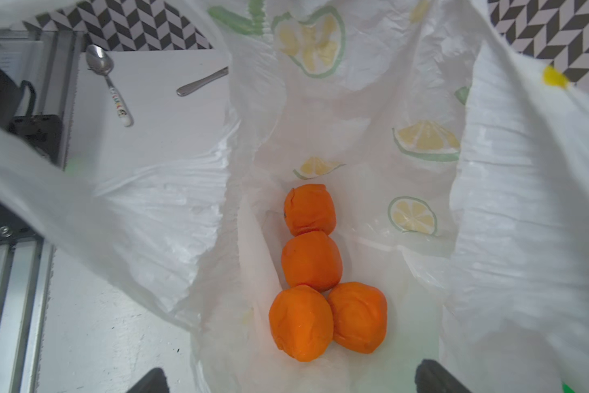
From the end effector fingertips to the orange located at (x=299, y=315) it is 7.3 in.
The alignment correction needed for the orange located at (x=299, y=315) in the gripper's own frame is 0.9 in right and 4.4 in down.
